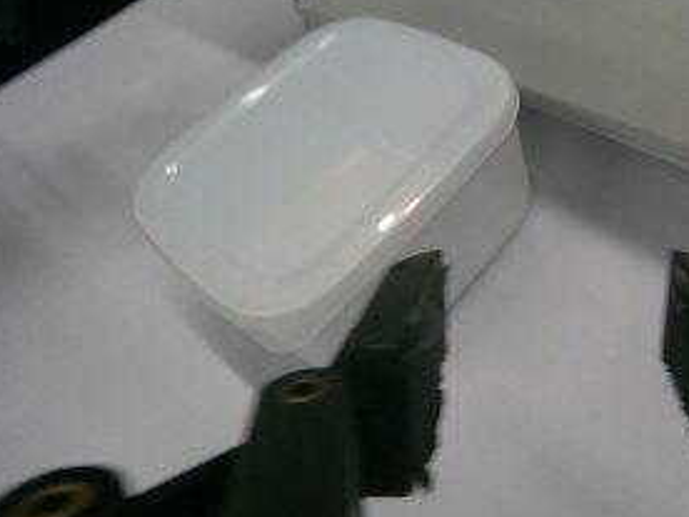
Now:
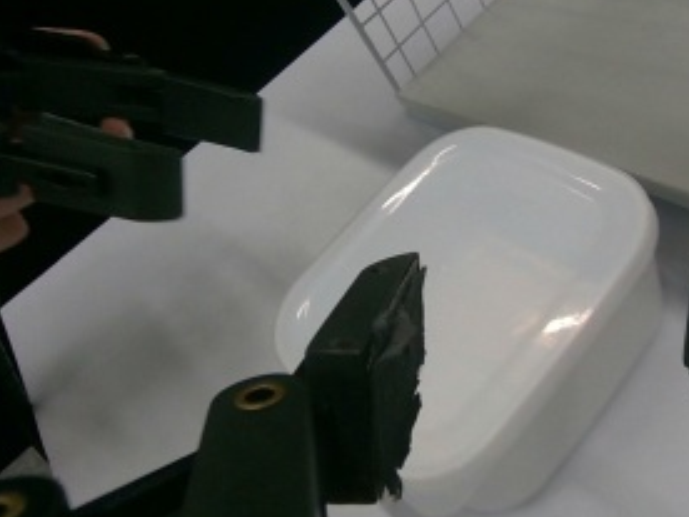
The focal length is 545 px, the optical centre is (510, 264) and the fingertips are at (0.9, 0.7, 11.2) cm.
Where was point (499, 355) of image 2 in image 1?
[346, 219]
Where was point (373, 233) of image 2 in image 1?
[239, 118]
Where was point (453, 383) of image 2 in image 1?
[297, 245]
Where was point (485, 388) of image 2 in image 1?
[330, 245]
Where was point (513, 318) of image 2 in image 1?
[354, 196]
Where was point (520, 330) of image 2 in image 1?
[362, 207]
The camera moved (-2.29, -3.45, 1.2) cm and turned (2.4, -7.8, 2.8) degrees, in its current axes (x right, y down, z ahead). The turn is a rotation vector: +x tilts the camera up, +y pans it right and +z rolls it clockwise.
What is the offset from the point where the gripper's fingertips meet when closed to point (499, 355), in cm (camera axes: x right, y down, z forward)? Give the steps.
In image 1: (346, 219)
Lens distortion: small
Corrected for the turn = (346, 219) rotated by (-2.4, 7.8, -2.8) degrees = (423, 249)
Parallax in y = 249 - 355 = -106 px
Pixels from centre = 249 - 264 = -15 px
Depth = (focal length * move down - pixels from centre * move ahead) / parallax = (545 * (-3.45) - (-15) * 1.2) / (-106) = (-1880.25 - (-18)) / (-106) = -1862.25 / (-106) = 17.6 cm
Right of the camera = (x - centre x) * depth / focal length = (499 - 510) * 17.6 / 545 = -0.4 cm
Down from the camera = (y - centre y) * depth / focal length = (355 - 264) * 17.6 / 545 = 2.9 cm
Offset = (right, down, depth) - fingertips = (-0.4, 2.9, 17.6) - (0.9, 0.7, 11.2) = (-1.3, 2.2, 6.4) cm
Between the fingers? no
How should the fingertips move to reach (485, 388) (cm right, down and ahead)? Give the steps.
In image 1: (330, 245)
Lens distortion: small
Corrected for the turn = (330, 245) rotated by (-2.4, 7.8, -2.8) degrees = (409, 275)
Parallax in y = 275 - 388 = -113 px
Pixels from centre = 275 - 264 = 11 px
Depth = (focal length * move down - pixels from centre * move ahead) / parallax = (545 * (-3.45) - 11 * 1.2) / (-113) = (-1880.25 - 13.2) / (-113) = -1893.45 / (-113) = 16.8 cm
Right of the camera = (x - centre x) * depth / focal length = (485 - 510) * 16.8 / 545 = -0.8 cm
Down from the camera = (y - centre y) * depth / focal length = (388 - 264) * 16.8 / 545 = 3.8 cm
Offset = (right, down, depth) - fingertips = (-0.8, 3.8, 16.8) - (0.9, 0.7, 11.2) = (-1.7, 3.1, 5.6) cm
Between the fingers? no
